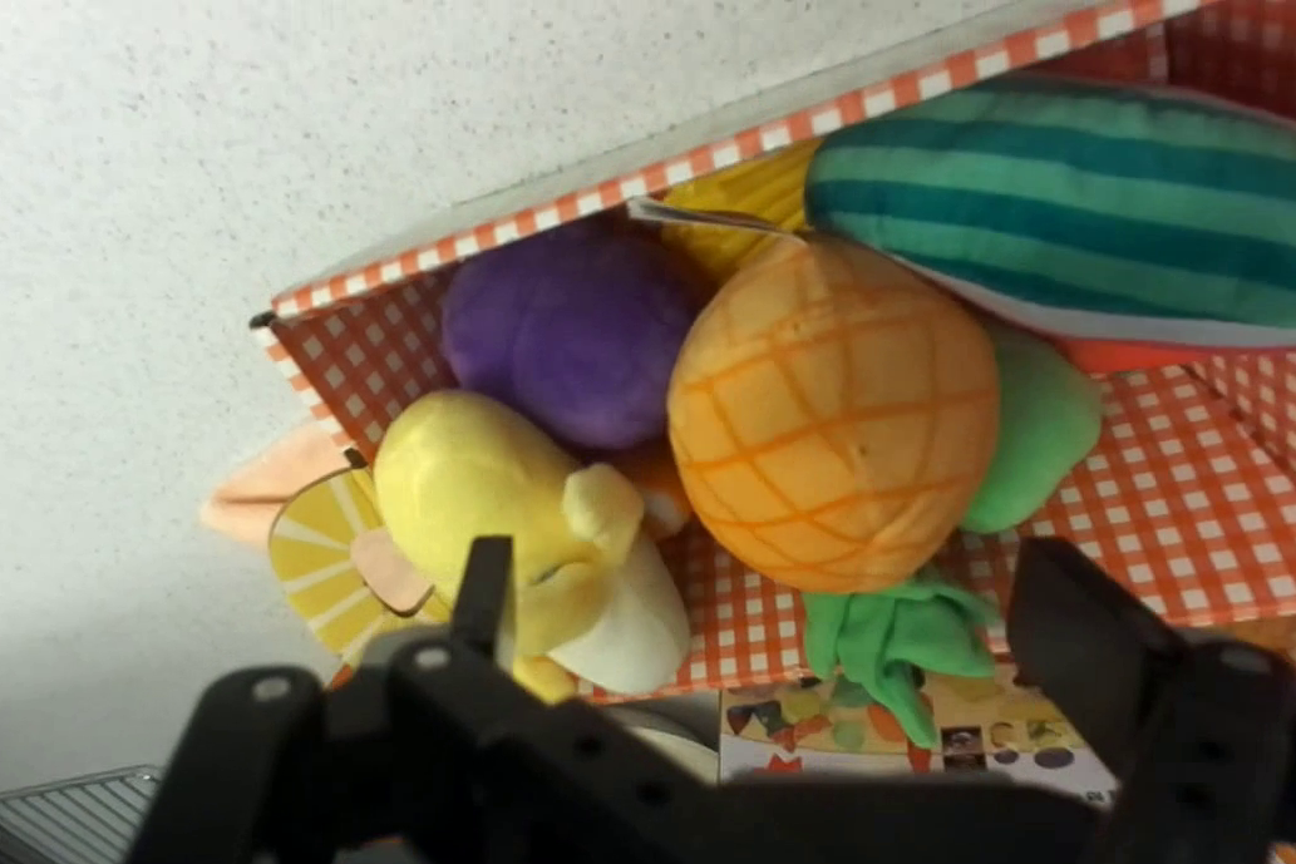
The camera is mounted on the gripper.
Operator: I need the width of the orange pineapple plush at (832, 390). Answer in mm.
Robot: Around 79 millimetres across.
